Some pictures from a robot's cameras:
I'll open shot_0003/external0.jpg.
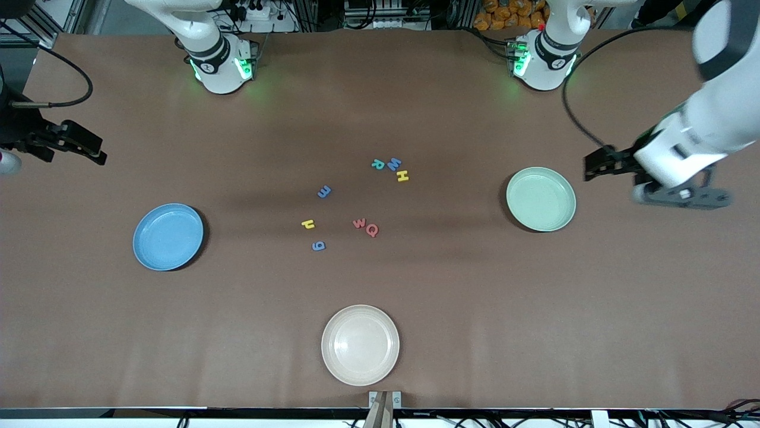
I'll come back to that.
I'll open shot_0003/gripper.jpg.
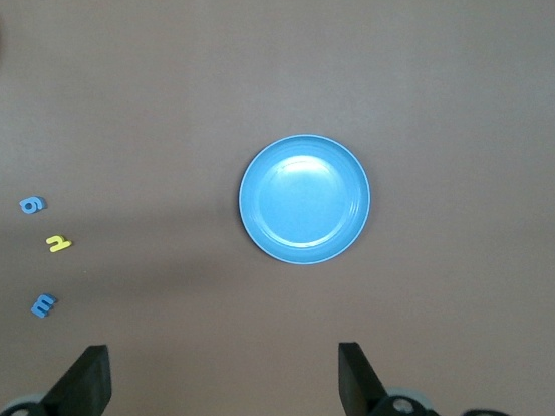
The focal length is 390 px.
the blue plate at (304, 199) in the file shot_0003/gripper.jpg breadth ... 19.7 centimeters
